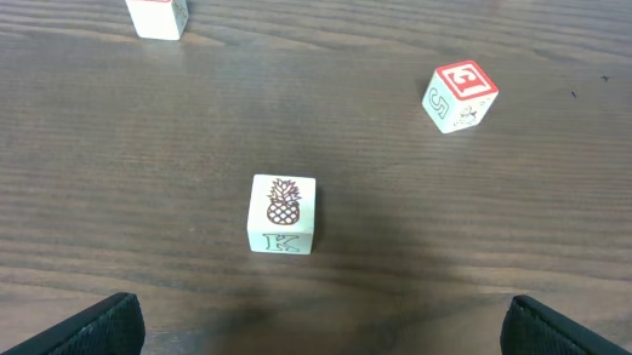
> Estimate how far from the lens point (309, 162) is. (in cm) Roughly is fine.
around 24 cm
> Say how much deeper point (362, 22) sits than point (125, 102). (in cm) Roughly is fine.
around 6 cm
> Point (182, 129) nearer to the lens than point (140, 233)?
nope
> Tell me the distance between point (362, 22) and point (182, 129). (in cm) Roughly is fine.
around 17 cm
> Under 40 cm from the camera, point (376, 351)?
yep
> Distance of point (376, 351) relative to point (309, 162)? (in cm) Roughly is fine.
around 11 cm
